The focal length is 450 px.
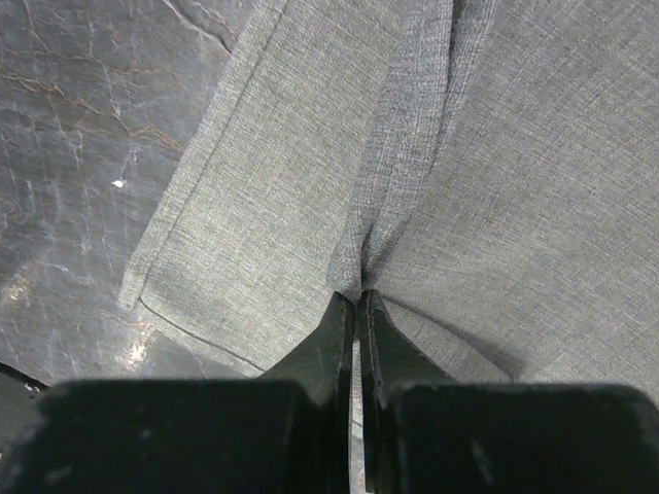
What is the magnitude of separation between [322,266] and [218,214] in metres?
0.051

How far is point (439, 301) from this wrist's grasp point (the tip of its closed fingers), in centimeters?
5.6

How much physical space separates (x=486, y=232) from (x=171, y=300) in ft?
0.514

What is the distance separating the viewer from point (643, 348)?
0.185 meters

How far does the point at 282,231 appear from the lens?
0.649 ft

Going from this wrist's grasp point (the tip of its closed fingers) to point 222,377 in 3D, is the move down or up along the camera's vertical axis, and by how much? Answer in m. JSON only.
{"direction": "down", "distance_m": 0.055}

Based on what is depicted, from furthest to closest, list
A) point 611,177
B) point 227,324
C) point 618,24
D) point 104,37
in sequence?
1. point 227,324
2. point 104,37
3. point 611,177
4. point 618,24

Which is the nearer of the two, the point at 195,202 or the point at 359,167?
the point at 359,167

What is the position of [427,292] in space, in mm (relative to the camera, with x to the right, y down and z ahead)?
(42, 20, 188)

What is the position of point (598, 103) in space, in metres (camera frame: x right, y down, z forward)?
(0.091, -0.048, 0.143)

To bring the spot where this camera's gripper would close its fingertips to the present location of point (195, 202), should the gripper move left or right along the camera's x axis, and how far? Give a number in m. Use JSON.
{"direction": "left", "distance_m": 0.068}

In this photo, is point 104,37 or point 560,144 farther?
point 104,37

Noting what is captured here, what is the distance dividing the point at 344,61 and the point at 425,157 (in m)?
0.046

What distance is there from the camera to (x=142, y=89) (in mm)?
181

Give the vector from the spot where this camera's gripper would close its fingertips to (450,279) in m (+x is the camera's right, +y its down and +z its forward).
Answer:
(0.041, -0.004, 0.034)

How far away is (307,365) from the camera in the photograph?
0.084 metres

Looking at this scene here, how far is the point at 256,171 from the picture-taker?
7.36 inches

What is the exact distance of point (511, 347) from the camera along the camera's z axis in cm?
19.6

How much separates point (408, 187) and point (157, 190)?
0.112m

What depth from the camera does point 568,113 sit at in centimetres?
14.6

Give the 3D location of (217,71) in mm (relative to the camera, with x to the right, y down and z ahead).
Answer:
(-42, -66, 171)

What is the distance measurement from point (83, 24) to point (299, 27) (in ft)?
0.272

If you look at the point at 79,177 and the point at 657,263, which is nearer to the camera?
the point at 657,263

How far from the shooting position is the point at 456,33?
13.8cm

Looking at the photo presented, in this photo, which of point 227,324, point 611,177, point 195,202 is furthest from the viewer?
point 227,324

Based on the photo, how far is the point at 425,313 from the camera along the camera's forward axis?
19.4 cm

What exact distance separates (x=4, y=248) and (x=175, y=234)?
0.097 m
